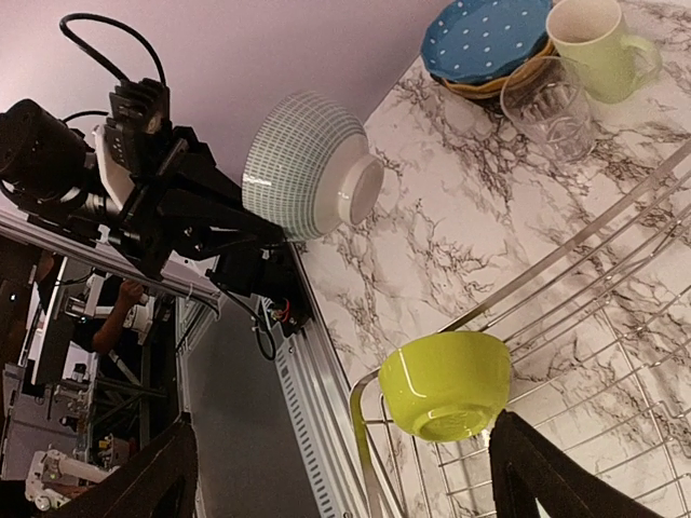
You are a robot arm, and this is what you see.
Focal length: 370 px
Prompt: Could you estimate how far pixel column 40, row 403 is from the camera (millimeters)? Digits only.
Response: 2462

Prompt: Could you estimate how far pixel column 207, row 185 is from the camera (millimeters)? Digits only.
Response: 224

Prompt: Could you estimate how far pixel column 94, row 125 is from the camera (millimeters)? Digits only.
Response: 562

Prompt: Could you estimate how far pixel column 382, row 148 is from the camera (millimeters)? Digits only.
Response: 588

Prompt: Could you estimate how far pixel column 461, row 119 is from the camera (millimeters)? Digits only.
Response: 471

Prompt: Could you estimate how far pixel column 546, row 418 is from the camera (millimeters)? Digits only.
Response: 268

